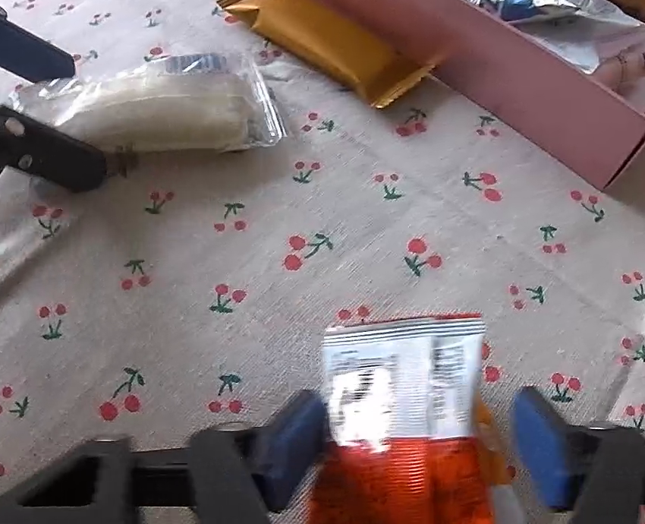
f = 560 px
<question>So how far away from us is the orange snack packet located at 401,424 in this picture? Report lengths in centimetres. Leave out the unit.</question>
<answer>12.9</answer>
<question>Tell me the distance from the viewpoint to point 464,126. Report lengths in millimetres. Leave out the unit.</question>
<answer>234</answer>
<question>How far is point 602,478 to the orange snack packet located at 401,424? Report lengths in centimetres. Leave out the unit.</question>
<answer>6.4</answer>
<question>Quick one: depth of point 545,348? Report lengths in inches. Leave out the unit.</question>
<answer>7.1</answer>
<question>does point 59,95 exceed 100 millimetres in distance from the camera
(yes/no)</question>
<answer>Yes.</answer>
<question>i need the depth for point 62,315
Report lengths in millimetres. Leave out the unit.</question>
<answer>178</answer>
